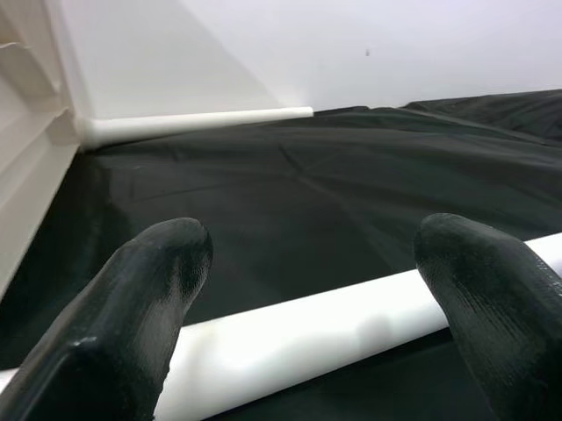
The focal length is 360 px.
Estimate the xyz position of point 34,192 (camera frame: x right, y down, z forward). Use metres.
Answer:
(-0.217, -0.017, 0.311)

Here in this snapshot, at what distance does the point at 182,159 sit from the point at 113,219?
16.6 cm

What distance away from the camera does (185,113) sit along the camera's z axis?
0.612 metres

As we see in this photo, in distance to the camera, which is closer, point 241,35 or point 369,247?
point 369,247

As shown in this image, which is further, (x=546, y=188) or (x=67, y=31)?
(x=67, y=31)

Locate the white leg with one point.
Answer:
[307,329]

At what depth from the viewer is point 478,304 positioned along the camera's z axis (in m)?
0.073

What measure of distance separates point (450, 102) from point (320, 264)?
2.058 ft

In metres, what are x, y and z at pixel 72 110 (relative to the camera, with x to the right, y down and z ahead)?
(-0.299, -0.146, 0.503)

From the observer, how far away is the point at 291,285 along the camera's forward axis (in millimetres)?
197

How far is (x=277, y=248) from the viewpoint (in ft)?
0.766

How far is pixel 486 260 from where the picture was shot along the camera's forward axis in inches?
2.81

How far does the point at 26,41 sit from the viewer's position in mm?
377

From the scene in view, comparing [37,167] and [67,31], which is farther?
[67,31]

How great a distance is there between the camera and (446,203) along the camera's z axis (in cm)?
27.9

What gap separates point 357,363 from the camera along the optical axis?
0.149m

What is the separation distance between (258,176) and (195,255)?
281mm

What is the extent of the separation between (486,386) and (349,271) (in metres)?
0.135
